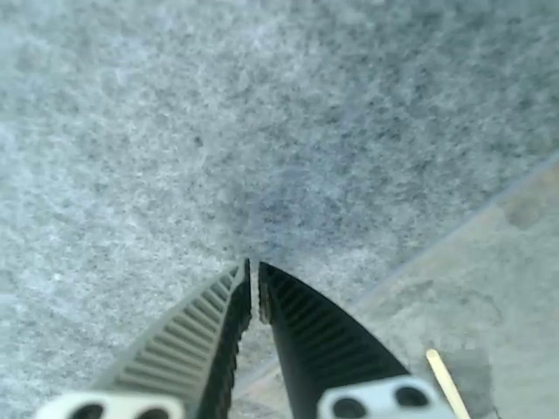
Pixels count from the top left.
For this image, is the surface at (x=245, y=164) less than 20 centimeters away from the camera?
Yes.
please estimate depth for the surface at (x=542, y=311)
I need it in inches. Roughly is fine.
6 inches.
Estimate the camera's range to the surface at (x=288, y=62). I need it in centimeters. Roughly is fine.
9 centimeters.
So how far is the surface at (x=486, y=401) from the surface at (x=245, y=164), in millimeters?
175 millimeters.
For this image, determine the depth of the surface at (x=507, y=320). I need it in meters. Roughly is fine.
0.15 meters.
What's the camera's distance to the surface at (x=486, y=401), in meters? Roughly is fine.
0.19 meters.
